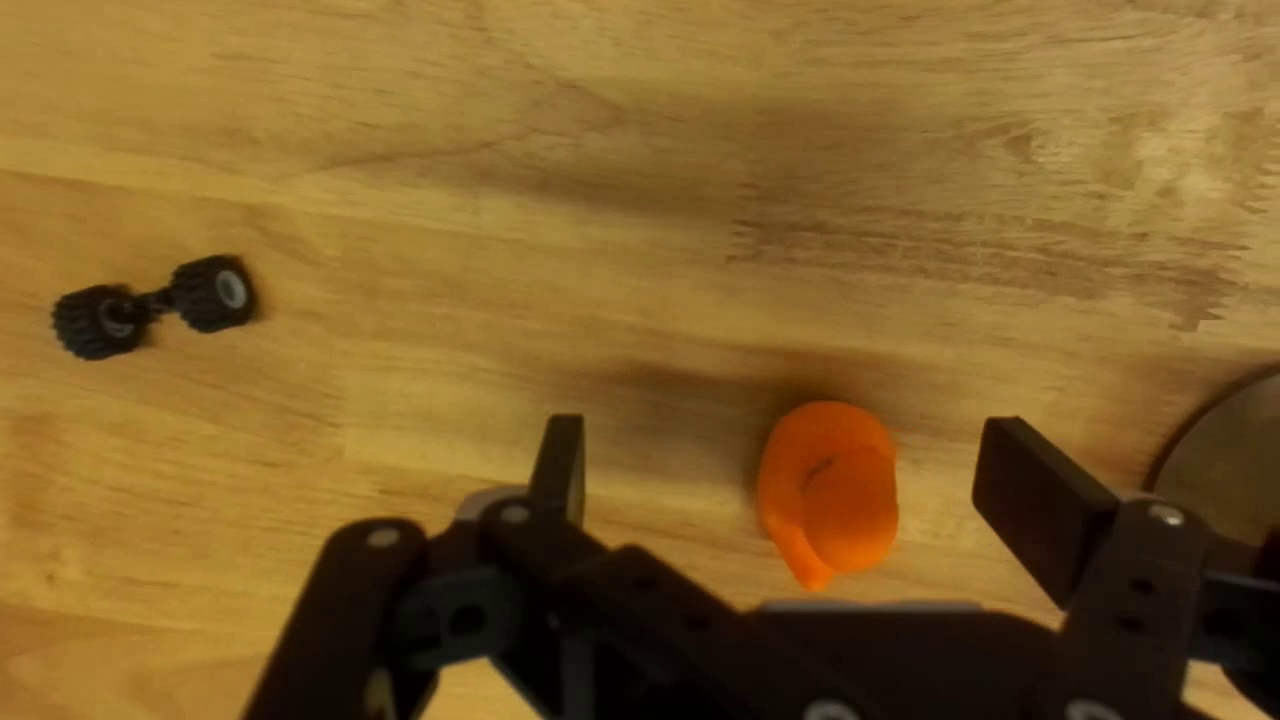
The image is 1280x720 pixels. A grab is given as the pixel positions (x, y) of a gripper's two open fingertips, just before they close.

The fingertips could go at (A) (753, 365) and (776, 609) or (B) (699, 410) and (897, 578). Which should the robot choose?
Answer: B

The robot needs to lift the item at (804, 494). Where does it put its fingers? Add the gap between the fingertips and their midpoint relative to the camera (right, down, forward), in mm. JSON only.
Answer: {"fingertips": [[679, 525], [975, 418]], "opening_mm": 87, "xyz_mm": [50, 31, 206]}

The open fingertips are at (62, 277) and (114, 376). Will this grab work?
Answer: Yes

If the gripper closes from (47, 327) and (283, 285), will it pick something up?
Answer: Yes

